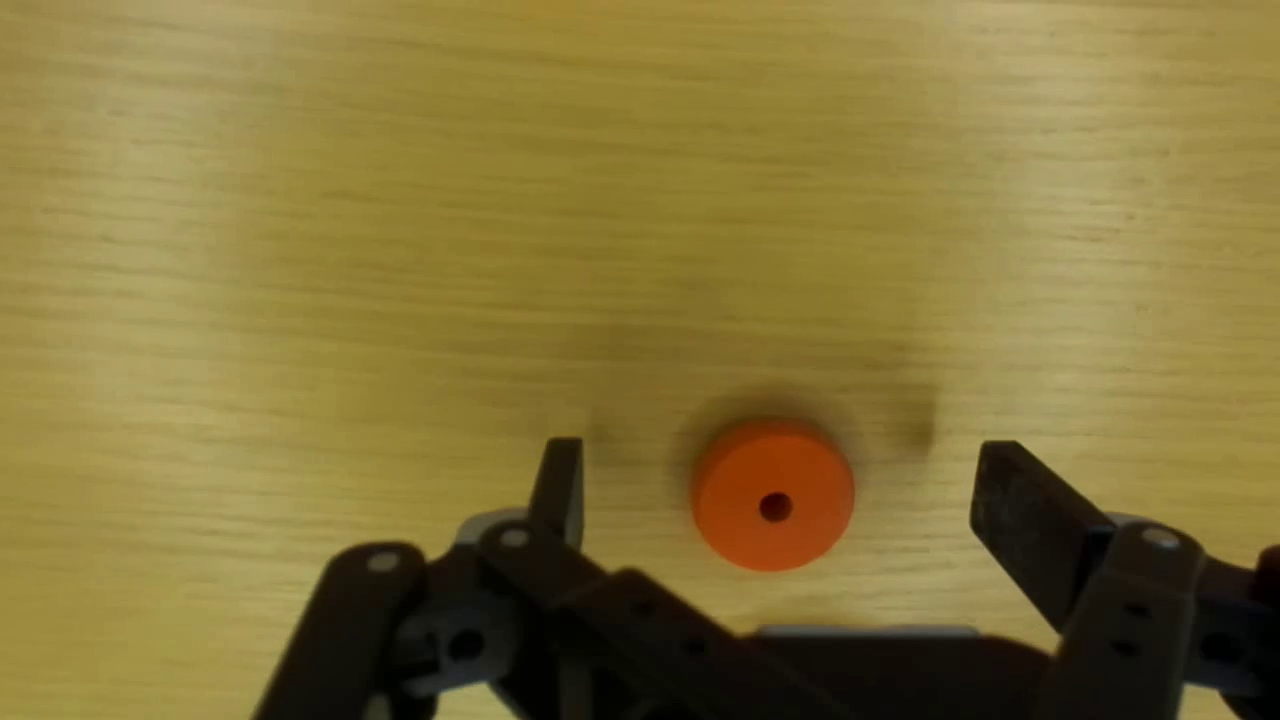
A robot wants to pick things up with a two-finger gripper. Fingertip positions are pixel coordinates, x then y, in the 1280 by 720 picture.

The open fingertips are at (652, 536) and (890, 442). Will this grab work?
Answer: Yes

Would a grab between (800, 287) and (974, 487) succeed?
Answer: No

